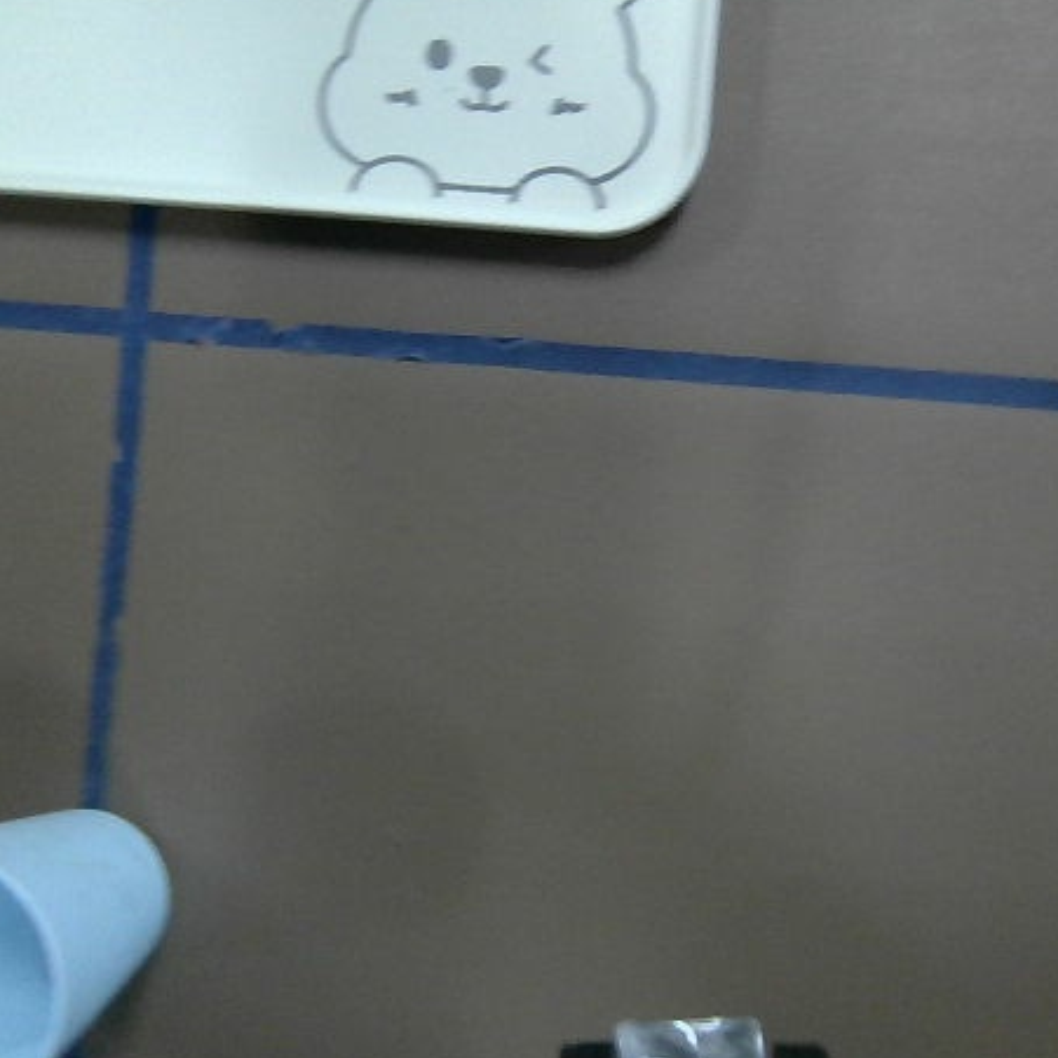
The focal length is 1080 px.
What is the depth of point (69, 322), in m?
0.376
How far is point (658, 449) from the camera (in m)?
0.357
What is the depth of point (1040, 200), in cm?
34.6
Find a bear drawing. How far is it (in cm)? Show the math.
Position in the image: (482, 76)
Opposite edges: (320, 85), (648, 85)
Size in the image = 648 - 320 = 328 px
Actual size ≈ 11.1 cm
Depth = focal length × actual size / size in the image = 1080 × 11.1 / 328 = 36.5 cm
